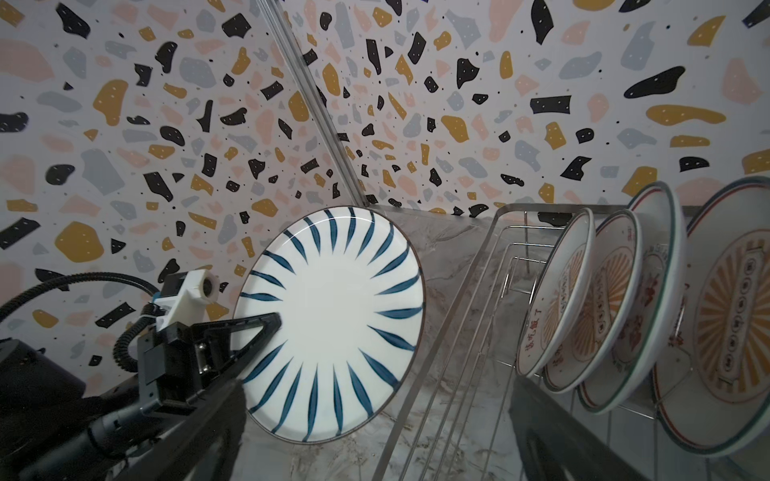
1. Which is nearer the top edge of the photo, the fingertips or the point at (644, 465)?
The fingertips
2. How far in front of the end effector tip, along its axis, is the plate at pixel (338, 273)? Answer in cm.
17.2
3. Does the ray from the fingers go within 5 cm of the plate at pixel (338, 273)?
No
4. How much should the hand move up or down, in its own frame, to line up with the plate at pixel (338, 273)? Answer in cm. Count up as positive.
-6.6
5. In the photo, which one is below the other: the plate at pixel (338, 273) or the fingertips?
The fingertips
